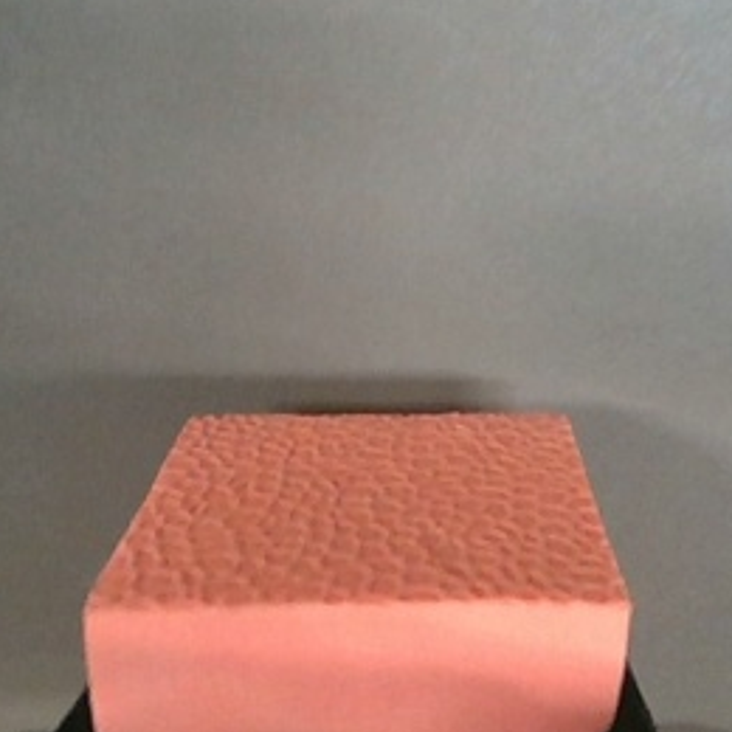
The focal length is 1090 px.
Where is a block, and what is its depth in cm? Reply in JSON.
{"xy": [358, 620], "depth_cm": 11.9}
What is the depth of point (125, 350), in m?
0.19
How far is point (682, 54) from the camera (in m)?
0.18
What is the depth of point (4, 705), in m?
0.21
